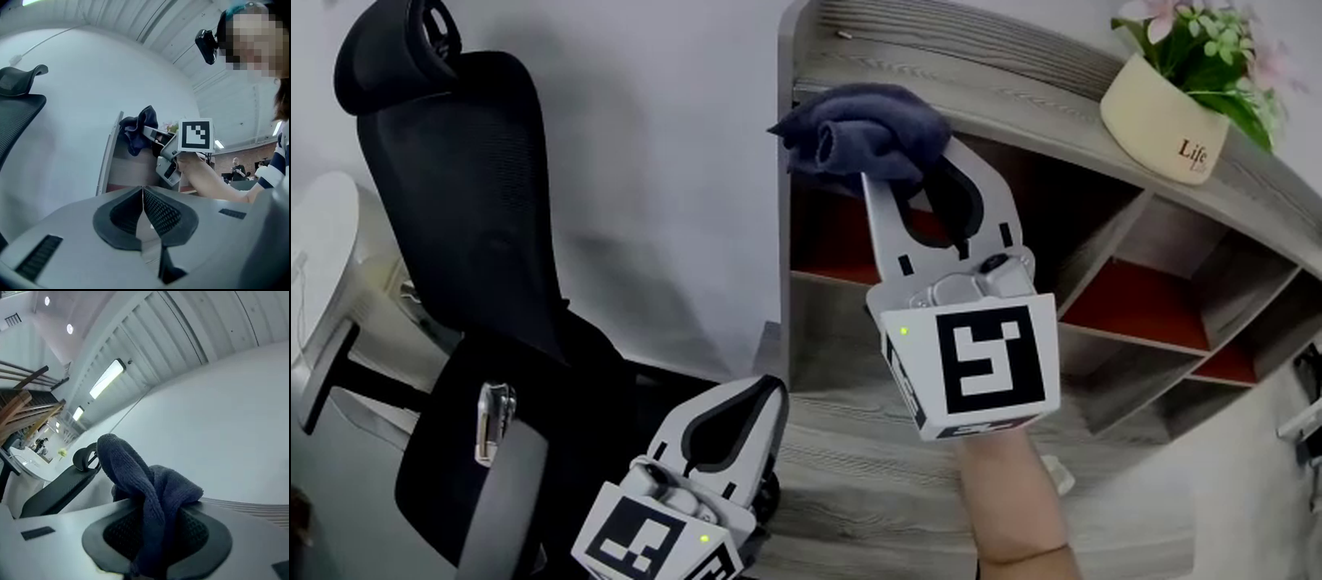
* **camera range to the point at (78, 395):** 142.4in
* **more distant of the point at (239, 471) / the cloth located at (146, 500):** the point at (239, 471)
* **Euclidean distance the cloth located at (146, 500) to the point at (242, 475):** 9.9in
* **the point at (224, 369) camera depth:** 28.7in
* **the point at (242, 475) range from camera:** 7.6in
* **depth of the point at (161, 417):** 28.7in
